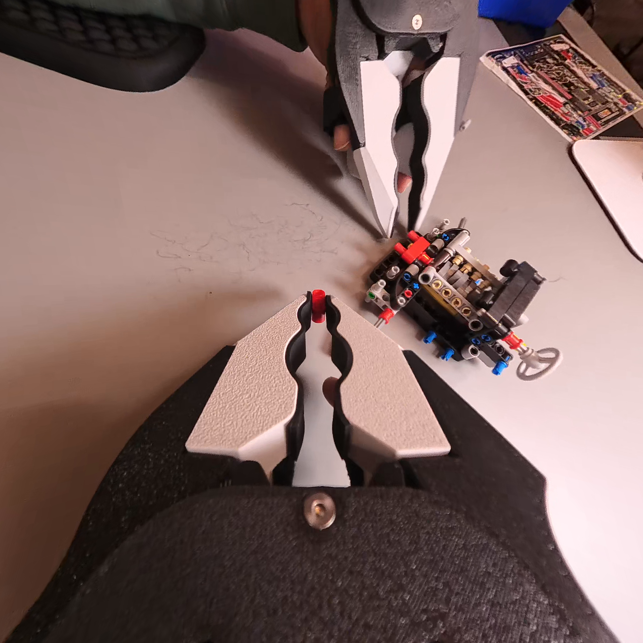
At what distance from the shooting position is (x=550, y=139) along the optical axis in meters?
0.30

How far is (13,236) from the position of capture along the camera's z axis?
164 millimetres

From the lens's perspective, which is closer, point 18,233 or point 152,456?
point 152,456

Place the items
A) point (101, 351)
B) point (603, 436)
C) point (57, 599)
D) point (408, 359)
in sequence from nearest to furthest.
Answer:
point (57, 599) < point (408, 359) < point (101, 351) < point (603, 436)

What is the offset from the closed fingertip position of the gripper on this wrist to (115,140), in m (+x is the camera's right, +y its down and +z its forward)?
(-0.154, -0.121, 0.049)

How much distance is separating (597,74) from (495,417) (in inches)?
20.72

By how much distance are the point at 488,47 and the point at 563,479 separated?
1.620ft

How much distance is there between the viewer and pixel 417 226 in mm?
203

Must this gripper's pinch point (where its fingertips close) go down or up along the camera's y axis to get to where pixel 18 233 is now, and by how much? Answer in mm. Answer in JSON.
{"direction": "up", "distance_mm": 40}

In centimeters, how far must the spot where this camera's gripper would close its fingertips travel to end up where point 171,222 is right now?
12.1

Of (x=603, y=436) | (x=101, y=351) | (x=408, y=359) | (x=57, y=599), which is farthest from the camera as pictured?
(x=603, y=436)

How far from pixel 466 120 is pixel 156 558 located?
39.3 centimetres

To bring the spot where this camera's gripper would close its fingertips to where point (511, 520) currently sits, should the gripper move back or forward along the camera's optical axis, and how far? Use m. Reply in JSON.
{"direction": "back", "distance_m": 0.101}

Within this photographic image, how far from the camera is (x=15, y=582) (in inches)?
4.50

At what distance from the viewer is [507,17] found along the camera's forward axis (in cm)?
37.7

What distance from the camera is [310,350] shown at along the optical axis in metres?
0.17

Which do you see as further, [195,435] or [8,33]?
[8,33]

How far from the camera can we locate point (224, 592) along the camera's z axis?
4.0 cm

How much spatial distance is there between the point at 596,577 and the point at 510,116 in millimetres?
408

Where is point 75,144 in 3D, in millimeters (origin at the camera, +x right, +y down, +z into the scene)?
(-177, -128, 194)

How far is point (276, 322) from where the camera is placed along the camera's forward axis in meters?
0.11

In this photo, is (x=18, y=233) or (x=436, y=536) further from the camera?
(x=18, y=233)

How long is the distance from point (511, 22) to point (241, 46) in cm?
40.2

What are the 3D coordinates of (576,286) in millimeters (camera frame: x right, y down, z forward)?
(217, -30, 230)

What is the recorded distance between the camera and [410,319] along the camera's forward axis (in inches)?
7.54

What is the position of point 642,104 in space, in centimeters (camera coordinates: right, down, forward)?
(43.4, -29.3, 36.5)

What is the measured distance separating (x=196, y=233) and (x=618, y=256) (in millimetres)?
370
